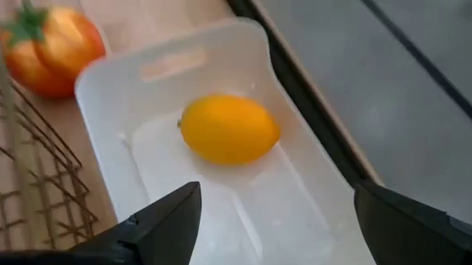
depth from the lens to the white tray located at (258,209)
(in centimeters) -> Approx. 23.0 cm.
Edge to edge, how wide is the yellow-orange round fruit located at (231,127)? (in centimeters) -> Approx. 5.5 cm.
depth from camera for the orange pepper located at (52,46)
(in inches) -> Approx. 8.7 in.
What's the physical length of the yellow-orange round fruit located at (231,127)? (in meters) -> Approx. 0.080 m.
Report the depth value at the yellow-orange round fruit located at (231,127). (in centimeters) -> Approx. 20.4 cm.
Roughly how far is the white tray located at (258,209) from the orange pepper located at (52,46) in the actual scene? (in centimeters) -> Approx. 21.4 cm.
